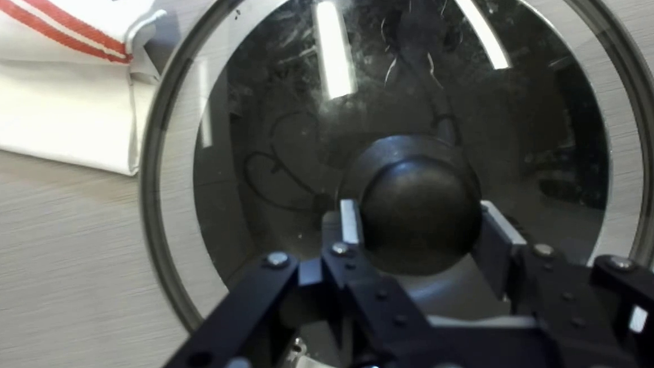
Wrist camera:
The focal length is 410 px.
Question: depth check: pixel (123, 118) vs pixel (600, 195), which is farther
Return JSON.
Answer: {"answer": "pixel (123, 118)"}

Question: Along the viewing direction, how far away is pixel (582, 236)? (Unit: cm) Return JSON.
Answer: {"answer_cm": 21.0}

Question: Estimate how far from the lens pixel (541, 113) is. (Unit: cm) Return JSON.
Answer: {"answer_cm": 20.7}

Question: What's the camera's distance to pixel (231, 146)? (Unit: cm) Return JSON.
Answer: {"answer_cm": 21.4}

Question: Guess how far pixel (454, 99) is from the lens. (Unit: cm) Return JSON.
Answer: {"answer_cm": 20.6}

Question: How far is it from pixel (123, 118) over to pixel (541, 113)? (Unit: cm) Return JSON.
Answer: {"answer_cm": 32.2}

